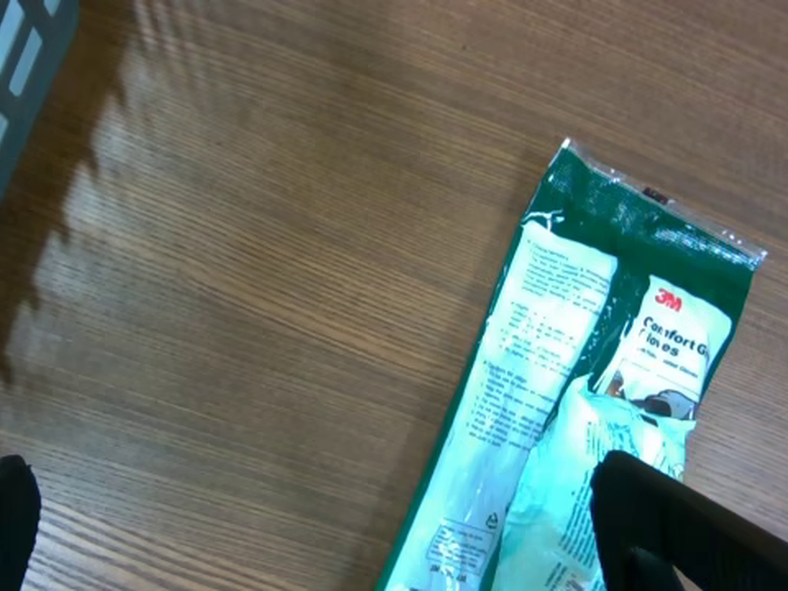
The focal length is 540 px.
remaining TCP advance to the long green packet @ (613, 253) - 7 inches.
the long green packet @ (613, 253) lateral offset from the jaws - Right: 6 inches.
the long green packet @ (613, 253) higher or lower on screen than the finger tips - Higher.
